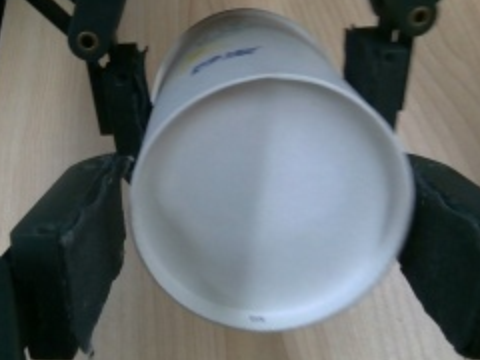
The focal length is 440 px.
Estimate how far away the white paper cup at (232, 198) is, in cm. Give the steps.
Real size ≈ 4.7 cm
Opposite edges: (150, 270), (355, 94)
Apparent size = √((355 - 150)² + (270 - 94)²) = 270 px
Depth = focal length × real size / apparent size = 440 × 4.7 / 270 = 7.7 cm
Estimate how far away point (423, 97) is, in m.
0.214
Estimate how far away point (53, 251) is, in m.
0.065
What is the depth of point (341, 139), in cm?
7.1
